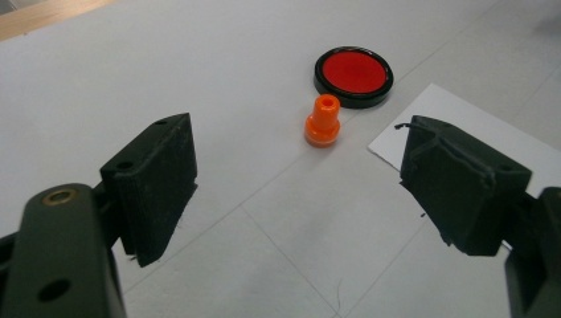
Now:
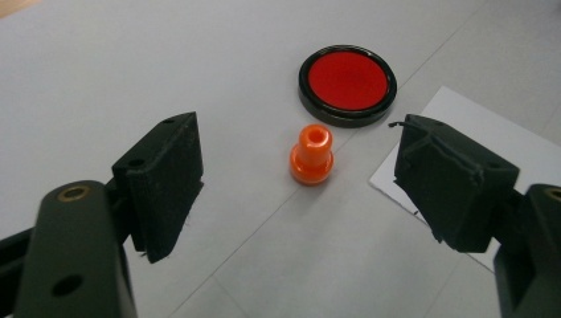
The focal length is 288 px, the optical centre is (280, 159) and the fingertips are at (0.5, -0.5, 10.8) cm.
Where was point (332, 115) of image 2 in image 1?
[341, 97]
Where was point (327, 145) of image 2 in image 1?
[336, 110]
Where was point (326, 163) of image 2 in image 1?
[334, 127]
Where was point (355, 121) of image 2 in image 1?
[358, 102]
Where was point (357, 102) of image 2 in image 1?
[361, 88]
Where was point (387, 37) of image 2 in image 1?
[388, 44]
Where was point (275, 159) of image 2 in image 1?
[291, 128]
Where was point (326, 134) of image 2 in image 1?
[335, 102]
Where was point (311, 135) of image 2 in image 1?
[324, 102]
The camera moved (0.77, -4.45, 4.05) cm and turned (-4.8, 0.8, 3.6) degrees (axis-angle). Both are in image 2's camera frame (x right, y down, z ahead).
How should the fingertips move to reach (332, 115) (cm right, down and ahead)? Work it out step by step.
In image 1: (341, 97)
Lens distortion: small
Corrected for the turn = (341, 97) rotated by (4.8, -0.8, -3.6) degrees = (333, 68)
Parallax in y = 68 - 115 = -47 px
Pixels from centre = 68 - 159 = -91 px
Depth = (focal length × move down - pixels from centre × move ahead) / parallax = (288 × (-4.45) - (-91) × 4.05) / (-47) = (-1281.6 - (-368.55)) / (-47) = -913.05 / (-47) = 19.4 cm
Right of the camera = (x - centre x) × depth / focal length = (332 - 280) × 19.4 / 288 = 3.5 cm
Down from the camera = (y - centre y) × depth / focal length = (115 - 159) × 19.4 / 288 = -3.0 cm
From the fingertips = (right, down, depth) - fingertips = (3.5, -3.0, 19.4) - (0.5, -0.5, 10.8) = (3.0, -2.5, 8.6) cm
Between the fingers? no
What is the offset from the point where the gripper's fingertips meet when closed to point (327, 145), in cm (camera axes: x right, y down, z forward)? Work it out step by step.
In image 1: (336, 110)
Lens distortion: small
Corrected for the turn = (336, 110) rotated by (4.8, -0.8, -3.6) degrees = (329, 82)
Parallax in y = 82 - 145 = -63 px
Pixels from centre = 82 - 159 = -77 px
Depth = (focal length × move down - pixels from centre × move ahead) / parallax = (288 × (-4.45) - (-77) × 4.05) / (-63) = (-1281.6 - (-311.85)) / (-63) = -969.75 / (-63) = 15.4 cm
Right of the camera = (x - centre x) × depth / focal length = (327 - 280) × 15.4 / 288 = 2.5 cm
Down from the camera = (y - centre y) × depth / focal length = (145 - 159) × 15.4 / 288 = -0.7 cm
From the fingertips = (right, down, depth) - fingertips = (2.5, -0.7, 15.4) - (0.5, -0.5, 10.8) = (2.0, -0.2, 4.6) cm
Between the fingers? no
